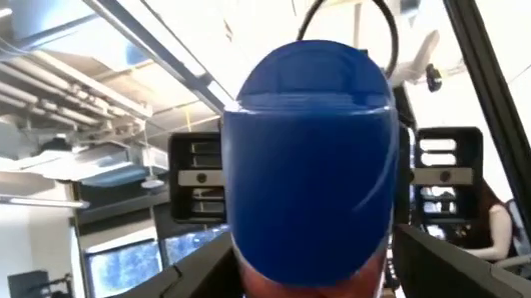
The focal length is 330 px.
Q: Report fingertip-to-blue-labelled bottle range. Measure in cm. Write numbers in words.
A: five centimetres
